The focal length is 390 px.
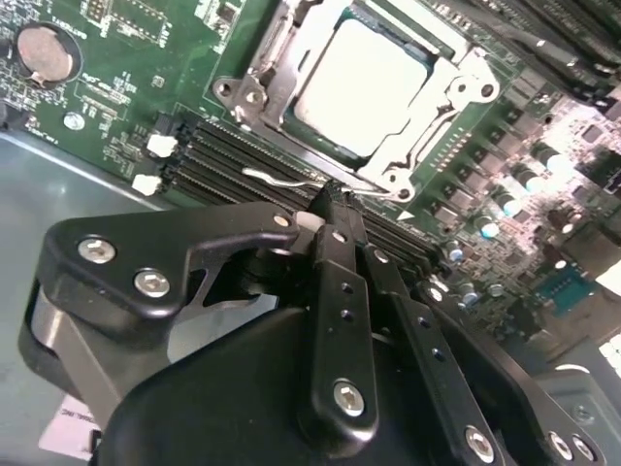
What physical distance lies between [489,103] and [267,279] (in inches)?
4.85

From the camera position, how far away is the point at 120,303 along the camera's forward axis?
0.065 m

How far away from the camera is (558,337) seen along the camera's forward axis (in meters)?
0.203

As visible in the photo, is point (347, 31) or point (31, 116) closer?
point (347, 31)

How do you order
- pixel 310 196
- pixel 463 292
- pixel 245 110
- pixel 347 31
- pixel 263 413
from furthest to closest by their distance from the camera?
1. pixel 463 292
2. pixel 310 196
3. pixel 245 110
4. pixel 347 31
5. pixel 263 413

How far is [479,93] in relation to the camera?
0.519 ft

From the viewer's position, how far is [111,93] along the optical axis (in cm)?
16.2

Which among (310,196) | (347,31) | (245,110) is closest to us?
(347,31)

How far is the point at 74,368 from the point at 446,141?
6.28 inches

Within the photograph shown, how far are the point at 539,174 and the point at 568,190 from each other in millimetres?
20

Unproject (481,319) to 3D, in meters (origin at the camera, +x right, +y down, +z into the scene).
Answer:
(0.103, 0.053, 0.228)

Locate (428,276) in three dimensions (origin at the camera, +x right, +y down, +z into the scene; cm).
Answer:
(6.1, 2.3, 19.8)

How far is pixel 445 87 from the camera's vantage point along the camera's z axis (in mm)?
154

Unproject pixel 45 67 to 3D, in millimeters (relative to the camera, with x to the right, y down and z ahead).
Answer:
(-105, -65, 151)

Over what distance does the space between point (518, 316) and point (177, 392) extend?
0.695 feet

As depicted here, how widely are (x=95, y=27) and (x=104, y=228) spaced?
11.6cm

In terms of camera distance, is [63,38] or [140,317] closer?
[140,317]

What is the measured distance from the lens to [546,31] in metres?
0.145

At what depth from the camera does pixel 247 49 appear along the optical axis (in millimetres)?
153

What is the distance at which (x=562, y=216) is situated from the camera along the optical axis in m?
0.187

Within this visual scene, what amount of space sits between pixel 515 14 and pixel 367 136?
7.0 centimetres

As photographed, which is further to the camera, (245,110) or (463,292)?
(463,292)

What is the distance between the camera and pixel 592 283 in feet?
0.649
